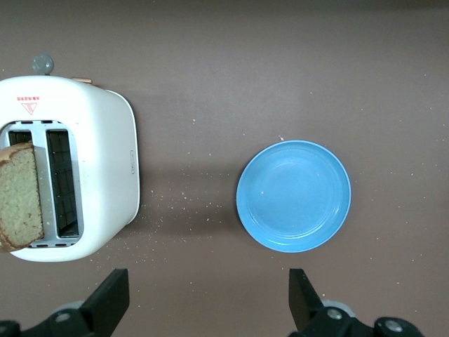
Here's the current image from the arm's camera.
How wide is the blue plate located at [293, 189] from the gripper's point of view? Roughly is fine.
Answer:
20 cm
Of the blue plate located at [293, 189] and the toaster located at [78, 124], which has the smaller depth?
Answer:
the toaster
